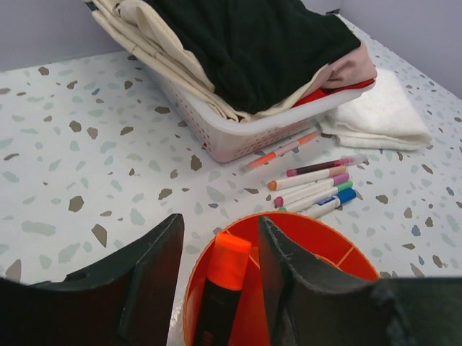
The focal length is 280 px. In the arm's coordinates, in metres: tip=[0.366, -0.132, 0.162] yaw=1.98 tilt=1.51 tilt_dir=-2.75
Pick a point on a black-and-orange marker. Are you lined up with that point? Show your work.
Black-and-orange marker: at (232, 250)
Going straight down, the gripper lands at: (207, 262)
Error right in the picture ≈ 0.014 m
Error up in the picture ≈ 0.004 m
Picture right, in the arm's axes = (cos(yaw), sin(yaw)) = (cos(1.98), sin(1.98)) = (-0.398, 0.917)
Picture up, in the arm's axes = (-sin(yaw), cos(yaw)) = (-0.917, -0.398)
Move = error right * picture right + error up * picture up = 0.014 * (-0.398, 0.917) + 0.004 * (-0.917, -0.398) = (-0.009, 0.011) m
Target = tip + move = (0.366, -0.132) + (-0.009, 0.011) = (0.357, -0.121) m
Length of the move = sqrt((-0.009)^2 + 0.011^2) = 0.014 m
Lined up (within 0.02 m)? 0.014 < 0.02, so yes
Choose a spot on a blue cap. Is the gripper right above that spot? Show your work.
Blue cap: at (345, 194)
Going straight down, the gripper lands at: (207, 262)
Error right in the picture ≈ 0.179 m
Error up in the picture ≈ 0.129 m
Picture right, in the arm's axes = (cos(yaw), sin(yaw)) = (cos(1.98), sin(1.98)) = (-0.398, 0.917)
Picture up, in the arm's axes = (-sin(yaw), cos(yaw)) = (-0.917, -0.398)
Move = error right * picture right + error up * picture up = 0.179 * (-0.398, 0.917) + 0.129 * (-0.917, -0.398) = (-0.190, 0.113) m
Target = tip + move = (0.366, -0.132) + (-0.190, 0.113) = (0.176, -0.019) m
Length of the move = sqrt((-0.190)^2 + 0.113^2) = 0.221 m
Lined up (within 0.02 m)? 0.221 >= 0.02, so no
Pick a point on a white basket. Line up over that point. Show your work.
White basket: at (227, 140)
Going straight down, the gripper lands at: (207, 262)
Error right in the picture ≈ 0.015 m
Error up in the picture ≈ 0.140 m
Picture right, in the arm's axes = (cos(yaw), sin(yaw)) = (cos(1.98), sin(1.98)) = (-0.398, 0.917)
Picture up, in the arm's axes = (-sin(yaw), cos(yaw)) = (-0.917, -0.398)
Move = error right * picture right + error up * picture up = 0.015 * (-0.398, 0.917) + 0.140 * (-0.917, -0.398) = (-0.134, -0.042) m
Target = tip + move = (0.366, -0.132) + (-0.134, -0.042) = (0.232, -0.174) m
Length of the move = sqrt((-0.134)^2 + (-0.042)^2) = 0.140 m
Lined up before moving (within 0.02 m)? 0.140 >= 0.02, so no
